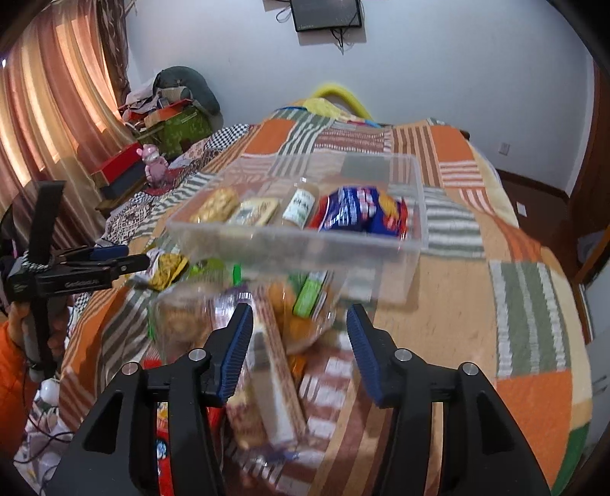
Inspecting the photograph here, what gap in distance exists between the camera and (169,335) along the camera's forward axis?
142 millimetres

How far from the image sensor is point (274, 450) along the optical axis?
109 millimetres

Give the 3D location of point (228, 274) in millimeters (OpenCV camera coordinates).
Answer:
(-63, 18, 207)

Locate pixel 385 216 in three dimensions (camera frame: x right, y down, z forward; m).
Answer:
(0.082, -0.035, 0.211)

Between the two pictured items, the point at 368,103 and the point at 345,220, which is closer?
the point at 345,220

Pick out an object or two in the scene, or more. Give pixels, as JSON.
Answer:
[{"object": "orange quilted sleeve", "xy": [12, 366]}]

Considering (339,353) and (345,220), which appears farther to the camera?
(345,220)

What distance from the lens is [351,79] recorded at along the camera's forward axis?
1.161 meters

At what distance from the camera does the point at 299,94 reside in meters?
1.327

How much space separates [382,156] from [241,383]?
267 millimetres

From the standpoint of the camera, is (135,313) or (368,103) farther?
(368,103)

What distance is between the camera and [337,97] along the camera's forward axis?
1.261m

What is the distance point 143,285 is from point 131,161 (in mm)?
994

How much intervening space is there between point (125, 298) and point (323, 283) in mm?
284

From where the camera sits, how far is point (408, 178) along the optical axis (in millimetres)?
255

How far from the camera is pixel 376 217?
0.211 meters

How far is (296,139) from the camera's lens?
2.012 feet

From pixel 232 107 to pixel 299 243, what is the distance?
5.863ft
